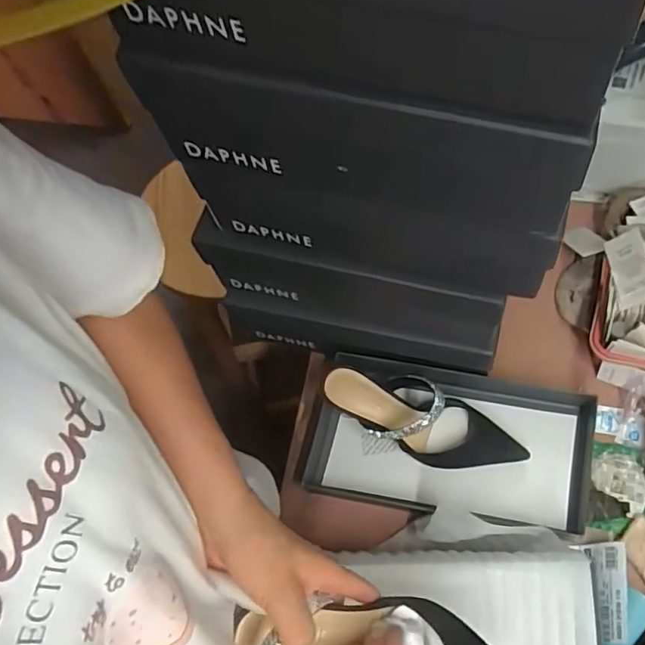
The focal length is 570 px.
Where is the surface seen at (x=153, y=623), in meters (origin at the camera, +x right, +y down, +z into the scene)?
(-0.083, 0.153, 0.282)

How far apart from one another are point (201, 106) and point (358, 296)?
0.712 ft

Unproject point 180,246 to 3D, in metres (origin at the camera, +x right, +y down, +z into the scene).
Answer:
(-0.175, -0.090, 0.823)

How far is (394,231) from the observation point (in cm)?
46.8

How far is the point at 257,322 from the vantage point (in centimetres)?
68.3

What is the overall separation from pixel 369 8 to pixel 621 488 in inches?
20.07

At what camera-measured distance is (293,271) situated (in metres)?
0.572

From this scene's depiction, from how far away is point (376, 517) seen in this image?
0.604 metres

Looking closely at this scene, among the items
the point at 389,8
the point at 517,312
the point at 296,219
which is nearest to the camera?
the point at 389,8

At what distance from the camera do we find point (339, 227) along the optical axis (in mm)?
495

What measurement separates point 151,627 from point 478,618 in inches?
11.44

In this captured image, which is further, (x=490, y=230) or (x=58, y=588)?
(x=490, y=230)

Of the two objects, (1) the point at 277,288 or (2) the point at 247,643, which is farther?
(1) the point at 277,288

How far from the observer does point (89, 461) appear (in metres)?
0.259

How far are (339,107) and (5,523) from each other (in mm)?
288

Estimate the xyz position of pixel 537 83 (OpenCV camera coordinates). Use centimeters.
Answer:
(11.8, -12.5, 31.3)

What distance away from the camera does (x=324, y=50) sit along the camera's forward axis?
34.9 centimetres

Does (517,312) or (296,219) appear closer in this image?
(296,219)

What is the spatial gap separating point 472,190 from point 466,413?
301mm

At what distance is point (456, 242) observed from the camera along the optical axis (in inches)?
17.78

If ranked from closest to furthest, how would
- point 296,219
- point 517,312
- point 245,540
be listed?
point 245,540 < point 296,219 < point 517,312

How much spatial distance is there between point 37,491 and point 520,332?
608 mm

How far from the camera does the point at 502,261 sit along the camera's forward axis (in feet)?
1.477
